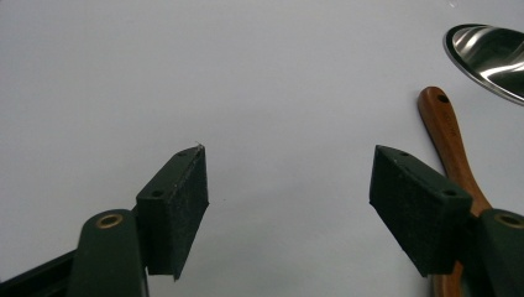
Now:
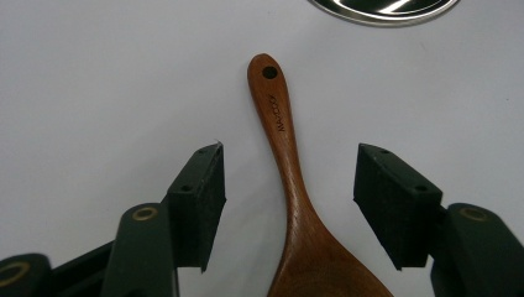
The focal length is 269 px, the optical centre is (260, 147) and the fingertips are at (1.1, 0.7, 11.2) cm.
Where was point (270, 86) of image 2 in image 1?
[443, 106]
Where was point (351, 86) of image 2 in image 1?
[500, 134]
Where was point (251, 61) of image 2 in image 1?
[424, 89]
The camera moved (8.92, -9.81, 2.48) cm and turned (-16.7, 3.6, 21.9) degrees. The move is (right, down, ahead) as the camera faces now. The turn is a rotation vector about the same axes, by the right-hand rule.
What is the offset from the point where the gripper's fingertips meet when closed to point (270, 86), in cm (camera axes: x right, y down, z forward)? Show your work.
In image 1: (443, 106)
Lens distortion: small
With the camera's turn undone = (443, 106) rotated by (16.7, -3.6, -21.9) degrees = (395, -47)
Shift in y = -47 - 86 = -133 px
Pixels from centre = -47 - 147 = -194 px
Depth = (focal length * move down - pixels from centre * move ahead) / shift = (269 * (-9.81) - (-194) * 2.48) / (-133) = (-2638.89 - (-481.12)) / (-133) = -2157.77 / (-133) = 16.2 cm
Right of the camera = (x - centre x) * depth / focal length = (270 - 260) * 16.2 / 269 = 0.6 cm
Down from the camera = (y - centre y) * depth / focal length = (86 - 147) * 16.2 / 269 = -3.7 cm
Offset = (right, down, depth) - fingertips = (0.6, -3.7, 16.2) - (1.1, 0.7, 11.2) = (-0.5, -4.4, 5.0) cm
Between the fingers? no
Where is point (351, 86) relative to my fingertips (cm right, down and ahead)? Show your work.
In image 1: (500, 134)
Lens distortion: small
With the camera's turn undone = (500, 134) rotated by (16.7, -3.6, -21.9) degrees = (457, -37)
Shift in y = -37 - 86 = -123 px
Pixels from centre = -37 - 147 = -184 px
Depth = (focal length * move down - pixels from centre * move ahead) / shift = (269 * (-9.81) - (-184) * 2.48) / (-123) = (-2638.89 - (-456.32)) / (-123) = -2182.57 / (-123) = 17.7 cm
Right of the camera = (x - centre x) * depth / focal length = (351 - 260) * 17.7 / 269 = 6.0 cm
Down from the camera = (y - centre y) * depth / focal length = (86 - 147) * 17.7 / 269 = -4.0 cm
Offset = (right, down, depth) - fingertips = (6.0, -4.0, 17.7) - (1.1, 0.7, 11.2) = (4.9, -4.7, 6.5) cm
Between the fingers? no
